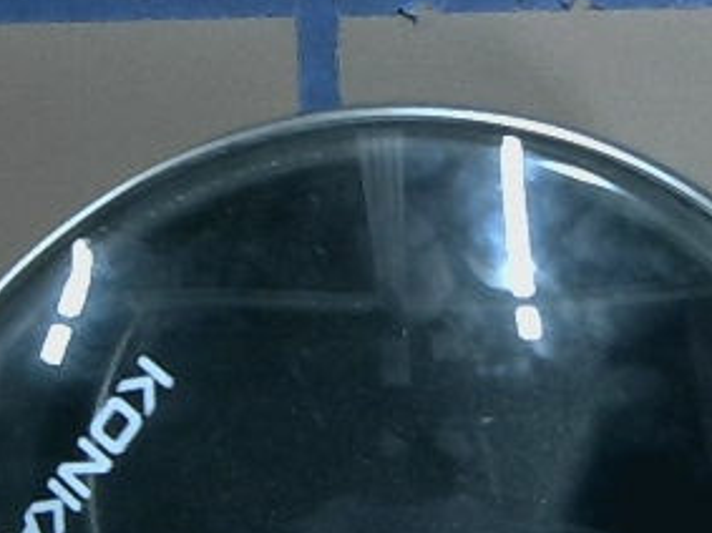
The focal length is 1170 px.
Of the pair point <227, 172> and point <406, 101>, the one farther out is point <406, 101>.
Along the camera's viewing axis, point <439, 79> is two hundred seventy-one millimetres out.
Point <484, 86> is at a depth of two hundred seventy-one millimetres.
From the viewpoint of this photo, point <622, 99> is two hundred seventy millimetres away.
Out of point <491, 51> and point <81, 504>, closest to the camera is point <81, 504>.
